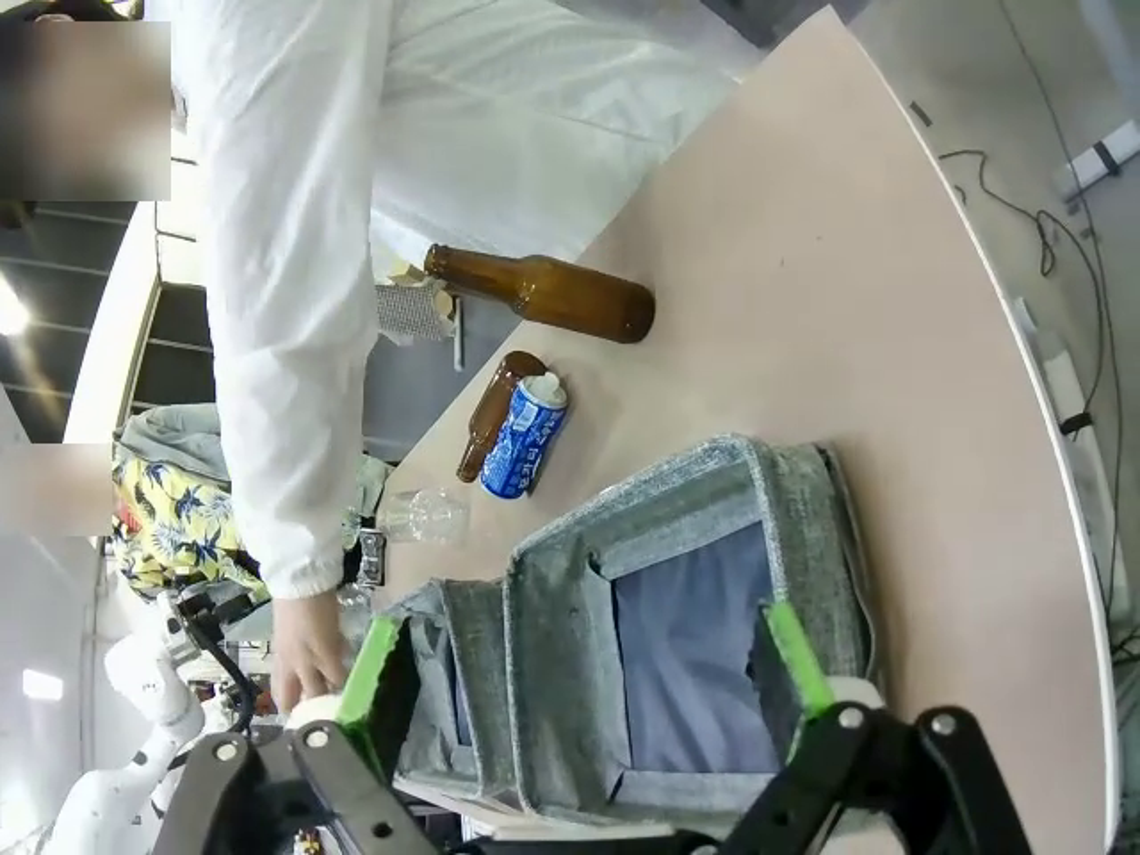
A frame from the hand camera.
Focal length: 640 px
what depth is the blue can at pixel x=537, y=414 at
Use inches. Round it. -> 24 in.
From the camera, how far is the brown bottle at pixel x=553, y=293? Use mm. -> 491 mm, roughly.
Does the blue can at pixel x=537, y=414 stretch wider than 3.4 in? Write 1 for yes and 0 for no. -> 0
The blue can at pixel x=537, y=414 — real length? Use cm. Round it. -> Best guess, 14 cm.
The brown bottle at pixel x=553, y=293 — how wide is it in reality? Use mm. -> Best guess: 51 mm.
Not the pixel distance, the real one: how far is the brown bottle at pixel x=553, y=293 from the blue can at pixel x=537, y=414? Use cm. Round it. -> Looks like 16 cm.
